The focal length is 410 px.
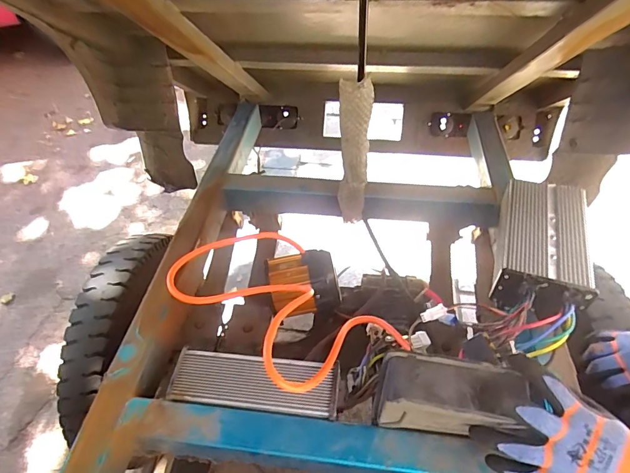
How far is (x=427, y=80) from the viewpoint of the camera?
1048 mm

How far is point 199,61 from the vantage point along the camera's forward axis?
30.85 inches

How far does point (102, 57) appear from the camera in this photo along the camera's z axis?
788 mm

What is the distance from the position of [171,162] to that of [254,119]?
0.26 metres

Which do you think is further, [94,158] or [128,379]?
[94,158]

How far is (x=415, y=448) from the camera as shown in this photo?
1.635 feet

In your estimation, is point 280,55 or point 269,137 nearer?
point 280,55

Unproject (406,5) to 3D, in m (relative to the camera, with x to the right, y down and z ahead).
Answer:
(0.126, -0.318, 0.559)

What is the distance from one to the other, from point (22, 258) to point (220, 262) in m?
0.93

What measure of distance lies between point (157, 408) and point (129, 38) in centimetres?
67.2

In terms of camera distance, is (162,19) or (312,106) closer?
(162,19)

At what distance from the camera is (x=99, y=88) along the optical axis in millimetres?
762

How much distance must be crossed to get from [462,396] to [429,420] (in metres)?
0.06

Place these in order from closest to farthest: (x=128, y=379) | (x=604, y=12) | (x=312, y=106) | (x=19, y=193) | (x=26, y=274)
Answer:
1. (x=604, y=12)
2. (x=128, y=379)
3. (x=312, y=106)
4. (x=26, y=274)
5. (x=19, y=193)

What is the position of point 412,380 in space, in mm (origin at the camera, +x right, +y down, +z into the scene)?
(106, 156, 442)

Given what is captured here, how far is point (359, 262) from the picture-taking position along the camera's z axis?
129.0cm

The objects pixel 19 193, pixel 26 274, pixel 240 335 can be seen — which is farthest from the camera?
pixel 19 193

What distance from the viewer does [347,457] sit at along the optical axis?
492mm

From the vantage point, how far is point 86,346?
679mm

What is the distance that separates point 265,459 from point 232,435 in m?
0.05

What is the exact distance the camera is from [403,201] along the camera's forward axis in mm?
825

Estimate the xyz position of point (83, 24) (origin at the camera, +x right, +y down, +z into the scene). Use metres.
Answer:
(-0.389, -0.356, 0.682)

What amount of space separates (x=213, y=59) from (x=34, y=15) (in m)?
0.28
